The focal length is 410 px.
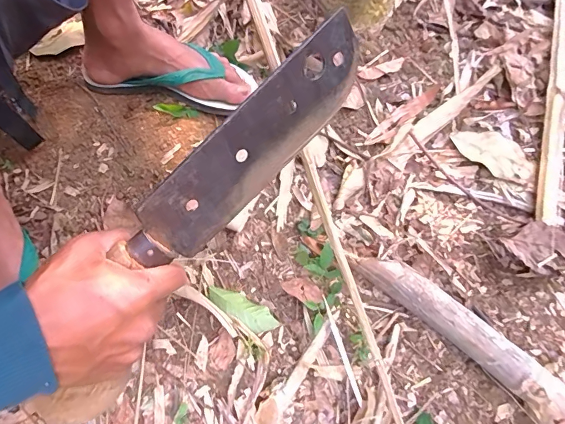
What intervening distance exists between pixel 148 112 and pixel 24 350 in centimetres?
36.7

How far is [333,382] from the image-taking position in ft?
1.46

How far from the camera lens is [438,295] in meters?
0.46

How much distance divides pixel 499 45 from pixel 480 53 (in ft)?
0.09

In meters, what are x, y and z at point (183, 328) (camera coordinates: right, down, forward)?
(-0.110, 0.128, 0.453)

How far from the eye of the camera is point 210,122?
1.783 ft

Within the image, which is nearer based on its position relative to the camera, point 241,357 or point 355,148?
point 241,357

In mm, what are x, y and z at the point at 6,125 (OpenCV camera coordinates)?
(-294, -92, 408)

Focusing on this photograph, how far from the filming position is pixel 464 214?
1.800 ft

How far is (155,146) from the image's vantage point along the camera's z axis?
514mm

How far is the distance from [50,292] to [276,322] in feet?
0.86

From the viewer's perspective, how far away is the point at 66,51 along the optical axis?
0.58 meters

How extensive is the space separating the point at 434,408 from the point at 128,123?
488mm

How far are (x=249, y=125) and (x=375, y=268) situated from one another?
0.25 m

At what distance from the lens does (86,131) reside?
521mm

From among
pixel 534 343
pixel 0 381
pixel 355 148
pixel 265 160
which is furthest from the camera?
pixel 355 148

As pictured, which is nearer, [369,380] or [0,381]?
[0,381]

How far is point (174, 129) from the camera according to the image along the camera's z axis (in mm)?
526

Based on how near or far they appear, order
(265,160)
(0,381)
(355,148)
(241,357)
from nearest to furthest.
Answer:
(0,381), (265,160), (241,357), (355,148)

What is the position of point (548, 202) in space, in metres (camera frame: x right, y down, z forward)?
(0.334, -0.014, 0.550)

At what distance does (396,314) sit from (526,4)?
56.3cm

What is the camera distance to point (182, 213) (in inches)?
11.87
